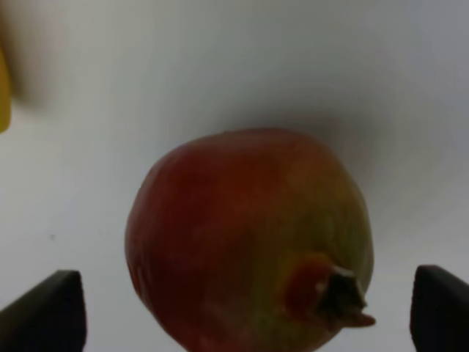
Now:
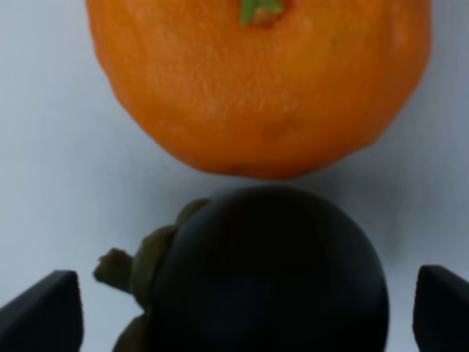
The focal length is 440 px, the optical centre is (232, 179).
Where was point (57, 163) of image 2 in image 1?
out of view
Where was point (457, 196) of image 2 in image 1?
out of view
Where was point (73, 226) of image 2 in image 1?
out of view
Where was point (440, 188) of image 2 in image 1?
out of view
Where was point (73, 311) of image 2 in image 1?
on the gripper
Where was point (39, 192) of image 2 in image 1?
out of view
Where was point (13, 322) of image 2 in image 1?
on the gripper
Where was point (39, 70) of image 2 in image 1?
out of view
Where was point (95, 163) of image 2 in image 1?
out of view
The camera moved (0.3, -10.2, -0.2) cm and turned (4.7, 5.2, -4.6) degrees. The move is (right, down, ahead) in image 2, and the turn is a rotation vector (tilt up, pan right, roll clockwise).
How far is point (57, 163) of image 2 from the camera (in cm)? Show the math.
In image 1: out of view, so can't triangulate
Depth by eye ≈ 14.6 cm
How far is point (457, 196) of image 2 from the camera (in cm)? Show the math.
In image 1: out of view, so can't triangulate
Depth by eye ≈ 14.1 cm
